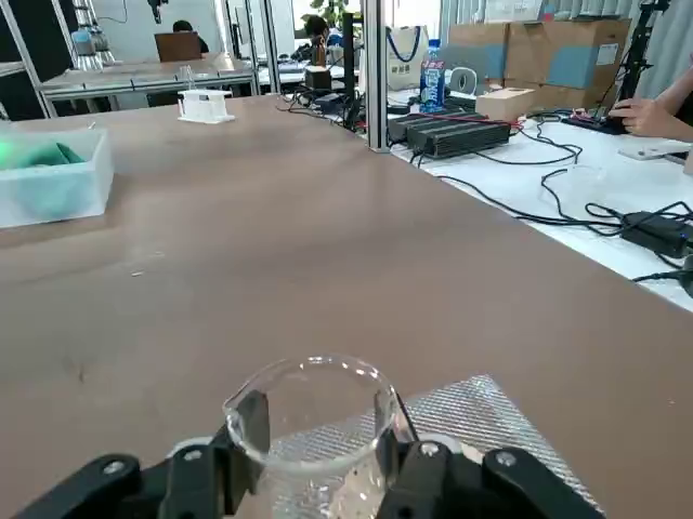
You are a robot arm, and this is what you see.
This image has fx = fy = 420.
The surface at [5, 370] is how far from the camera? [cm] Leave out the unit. 42.2
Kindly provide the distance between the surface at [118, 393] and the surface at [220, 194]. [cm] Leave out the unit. 52.7
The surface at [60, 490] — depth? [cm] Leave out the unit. 9.3
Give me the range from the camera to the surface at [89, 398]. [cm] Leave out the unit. 38.3
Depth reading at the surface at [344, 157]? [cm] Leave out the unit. 103.9
